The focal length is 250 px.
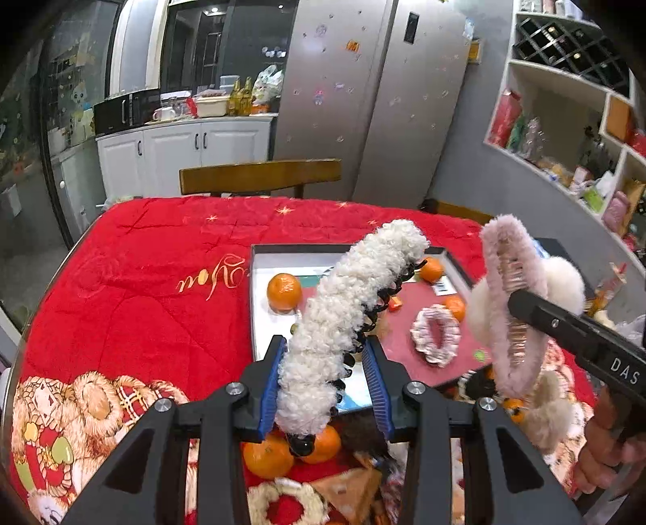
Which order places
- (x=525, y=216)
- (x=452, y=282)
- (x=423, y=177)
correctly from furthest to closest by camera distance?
(x=423, y=177) > (x=525, y=216) > (x=452, y=282)

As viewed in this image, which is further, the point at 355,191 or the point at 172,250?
the point at 355,191

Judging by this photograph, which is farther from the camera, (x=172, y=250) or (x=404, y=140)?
(x=404, y=140)

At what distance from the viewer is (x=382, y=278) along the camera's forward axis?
0.378ft

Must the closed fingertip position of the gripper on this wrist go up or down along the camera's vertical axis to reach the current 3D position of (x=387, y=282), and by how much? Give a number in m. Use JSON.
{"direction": "up", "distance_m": 0.032}

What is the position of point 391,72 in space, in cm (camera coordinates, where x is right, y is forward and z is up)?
(31.8, 84.1, 96.3)

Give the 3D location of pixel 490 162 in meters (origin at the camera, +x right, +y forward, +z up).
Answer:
(0.798, 0.891, 0.545)

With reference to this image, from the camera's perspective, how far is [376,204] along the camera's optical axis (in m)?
1.348

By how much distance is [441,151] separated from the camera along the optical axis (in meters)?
1.153

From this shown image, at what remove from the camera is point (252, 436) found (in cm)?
6.5

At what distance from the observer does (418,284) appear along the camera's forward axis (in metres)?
0.348

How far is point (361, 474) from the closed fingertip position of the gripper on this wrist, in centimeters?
11.2

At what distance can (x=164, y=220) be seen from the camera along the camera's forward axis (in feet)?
1.227

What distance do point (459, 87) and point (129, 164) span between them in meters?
2.127

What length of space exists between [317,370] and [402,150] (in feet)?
4.359

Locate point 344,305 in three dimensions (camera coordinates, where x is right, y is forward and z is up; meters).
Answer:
(0.009, 0.106, -0.013)

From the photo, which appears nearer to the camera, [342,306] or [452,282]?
[342,306]

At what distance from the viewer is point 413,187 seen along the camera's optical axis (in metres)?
1.297

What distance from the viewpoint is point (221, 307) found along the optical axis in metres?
0.267

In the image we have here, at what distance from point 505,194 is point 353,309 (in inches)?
45.08

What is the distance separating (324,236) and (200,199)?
272mm

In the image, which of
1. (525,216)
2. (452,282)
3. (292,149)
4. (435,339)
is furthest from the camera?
(292,149)

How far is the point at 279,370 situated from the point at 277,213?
383mm

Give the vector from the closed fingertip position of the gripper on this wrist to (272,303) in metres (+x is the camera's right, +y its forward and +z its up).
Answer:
(-0.057, 0.139, 0.005)

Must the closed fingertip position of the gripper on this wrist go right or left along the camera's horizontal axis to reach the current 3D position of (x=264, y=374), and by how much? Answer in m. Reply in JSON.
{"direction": "left", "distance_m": 0.023}

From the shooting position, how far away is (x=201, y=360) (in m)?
0.217

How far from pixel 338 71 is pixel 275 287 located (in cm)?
109.8
